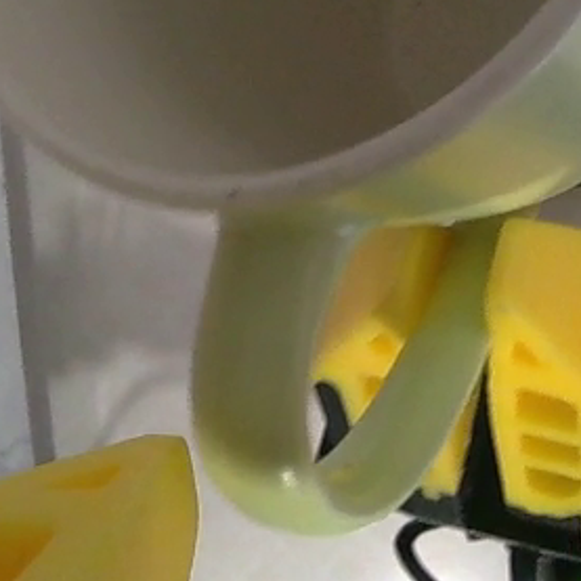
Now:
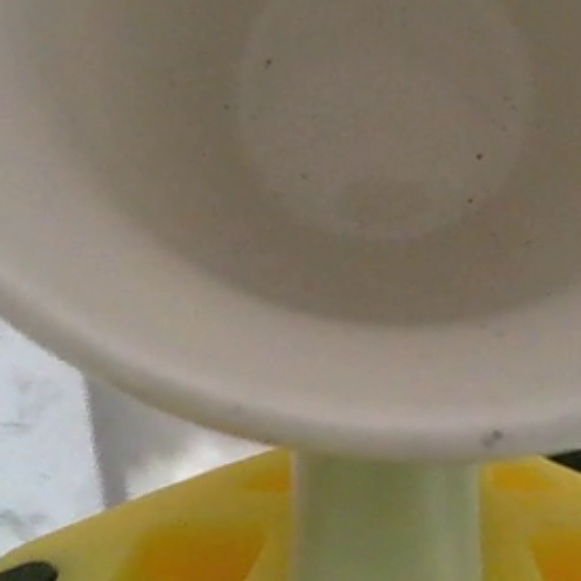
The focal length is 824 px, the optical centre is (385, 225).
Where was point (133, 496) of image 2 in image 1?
[54, 402]
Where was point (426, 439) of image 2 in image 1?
moved
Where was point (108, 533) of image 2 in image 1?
on the gripper
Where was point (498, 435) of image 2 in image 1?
moved
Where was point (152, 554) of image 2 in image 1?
on the gripper
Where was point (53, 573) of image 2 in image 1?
on the gripper
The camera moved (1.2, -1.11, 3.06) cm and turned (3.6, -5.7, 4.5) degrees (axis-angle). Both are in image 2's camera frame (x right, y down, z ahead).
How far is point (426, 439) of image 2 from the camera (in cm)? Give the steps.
Match in image 1: it moved, so can't triangulate
Depth ≈ 4.8 cm
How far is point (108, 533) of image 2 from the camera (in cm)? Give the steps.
Match in image 1: it moves with the camera, so can't triangulate
Depth ≈ 6.9 cm
